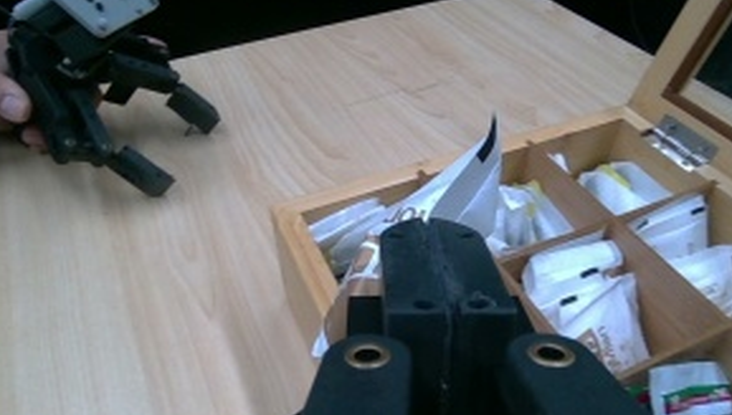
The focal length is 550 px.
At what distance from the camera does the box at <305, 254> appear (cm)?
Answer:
25.0
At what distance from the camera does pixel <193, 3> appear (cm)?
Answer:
114.5
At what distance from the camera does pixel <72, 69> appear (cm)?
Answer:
36.6
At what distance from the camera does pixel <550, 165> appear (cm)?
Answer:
30.0
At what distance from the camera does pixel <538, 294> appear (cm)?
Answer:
24.5
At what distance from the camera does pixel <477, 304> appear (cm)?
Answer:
8.0
